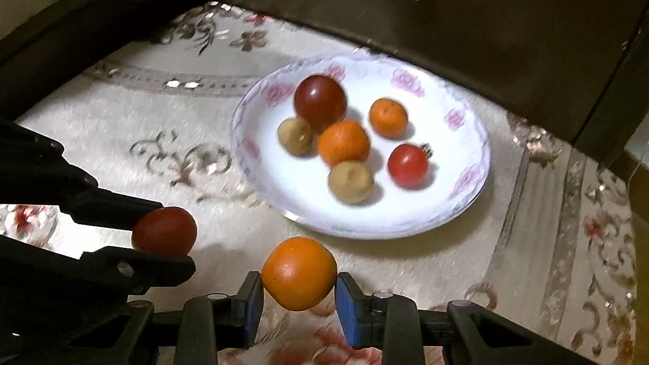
The breadth of the orange is about 28 mm.
Of the white plate and the orange, the shallower in depth is the orange.
